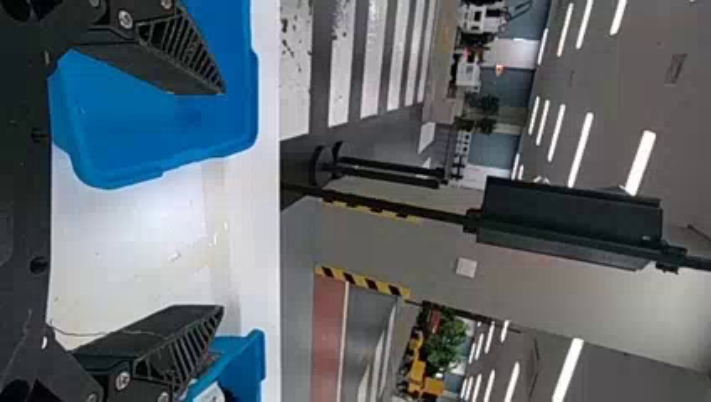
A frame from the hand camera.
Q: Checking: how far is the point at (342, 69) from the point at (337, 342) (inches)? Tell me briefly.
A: The straight-line distance between the point at (342, 69) and the point at (337, 342) is 114.8 inches.
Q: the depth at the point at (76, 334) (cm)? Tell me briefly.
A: Looking through the camera, the point at (76, 334) is about 37.4 centimeters away.
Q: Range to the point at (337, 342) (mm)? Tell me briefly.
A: Looking through the camera, the point at (337, 342) is about 4077 millimeters away.
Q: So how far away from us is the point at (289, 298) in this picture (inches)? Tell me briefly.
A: The point at (289, 298) appears at a camera distance of 105.2 inches.
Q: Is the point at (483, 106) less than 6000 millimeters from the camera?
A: nope
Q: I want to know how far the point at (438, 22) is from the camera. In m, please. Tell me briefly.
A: Along the camera's viewing axis, the point at (438, 22) is 6.323 meters out.
